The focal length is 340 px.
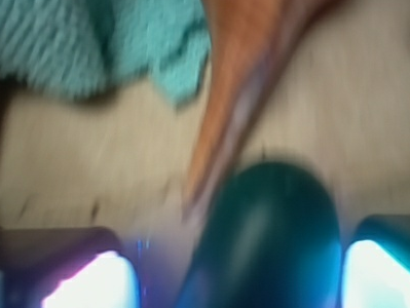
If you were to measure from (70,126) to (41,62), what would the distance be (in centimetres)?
1.7

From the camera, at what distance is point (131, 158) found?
2.95 inches

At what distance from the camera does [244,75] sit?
5.9cm

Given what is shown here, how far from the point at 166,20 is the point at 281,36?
0.027 meters

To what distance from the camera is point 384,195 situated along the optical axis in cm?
6.5

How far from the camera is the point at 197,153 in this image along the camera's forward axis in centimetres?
6.8

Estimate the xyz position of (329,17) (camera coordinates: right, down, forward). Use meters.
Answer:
(0.027, -0.029, 0.070)

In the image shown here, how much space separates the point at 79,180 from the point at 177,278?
0.030 metres

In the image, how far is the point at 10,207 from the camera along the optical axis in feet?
0.254

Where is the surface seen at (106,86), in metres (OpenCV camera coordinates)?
(-0.022, -0.015, 0.075)

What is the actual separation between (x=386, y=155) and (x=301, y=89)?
2.2 centimetres

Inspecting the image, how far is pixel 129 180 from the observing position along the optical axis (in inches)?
2.93

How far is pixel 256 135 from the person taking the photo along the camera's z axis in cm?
7.1

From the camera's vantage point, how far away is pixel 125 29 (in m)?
0.073
